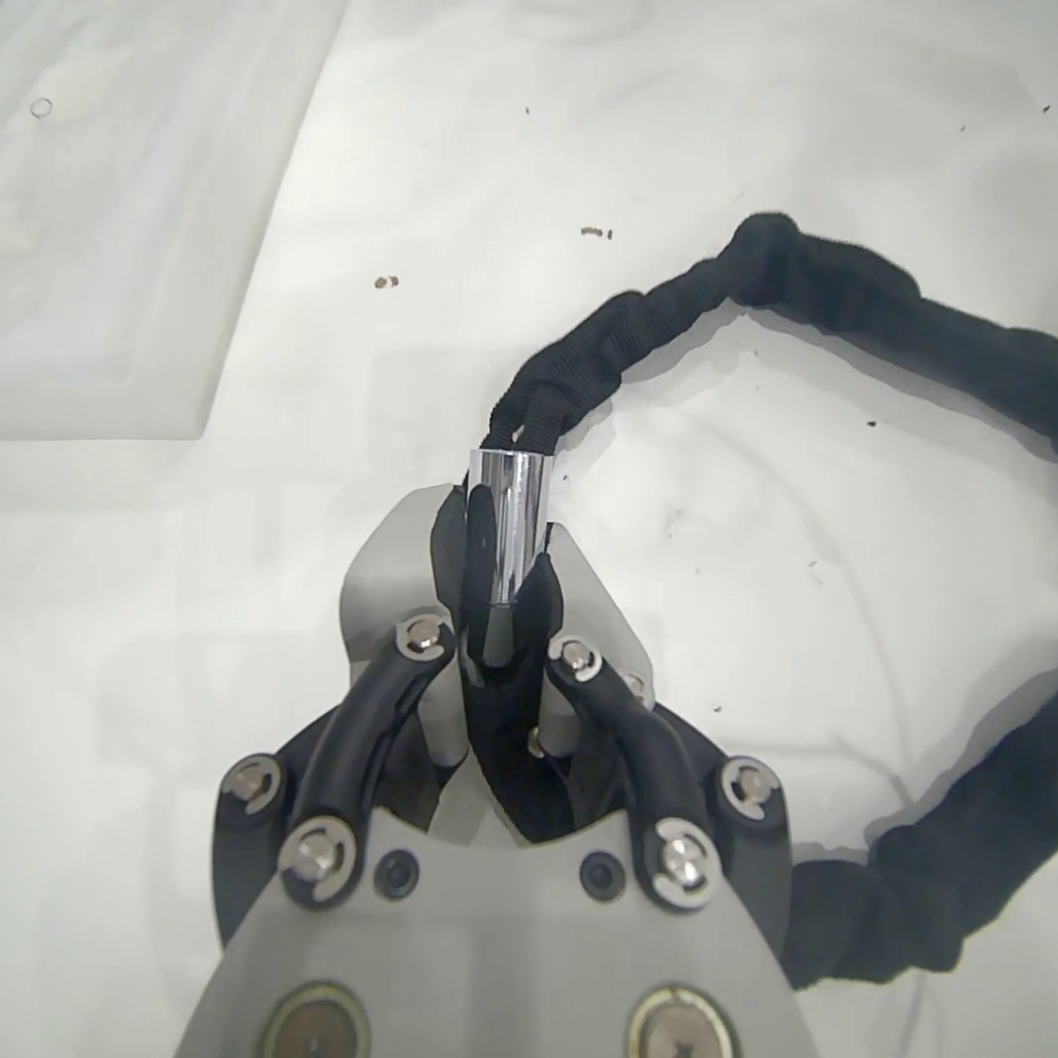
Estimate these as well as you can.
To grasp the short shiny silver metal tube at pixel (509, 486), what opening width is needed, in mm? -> Approximately 16 millimeters.
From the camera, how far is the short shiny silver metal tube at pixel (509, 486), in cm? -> About 11.4 centimeters from the camera.
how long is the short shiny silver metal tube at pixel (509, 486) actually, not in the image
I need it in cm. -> 5.1 centimeters.
